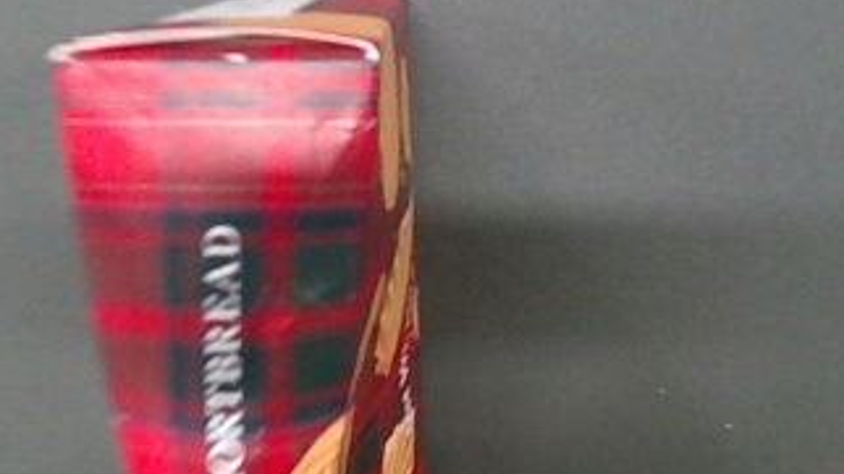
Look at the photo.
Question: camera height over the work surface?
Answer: It's 9.1 inches up.

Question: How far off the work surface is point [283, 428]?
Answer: Its height is 4.1 inches.

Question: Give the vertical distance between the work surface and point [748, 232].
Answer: It's 0.0 inches up.

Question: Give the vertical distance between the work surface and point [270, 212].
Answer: It's 4.0 inches up.

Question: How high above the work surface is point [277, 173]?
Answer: It's 4.0 inches up.

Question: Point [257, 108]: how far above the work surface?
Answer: It's 4.0 inches up.

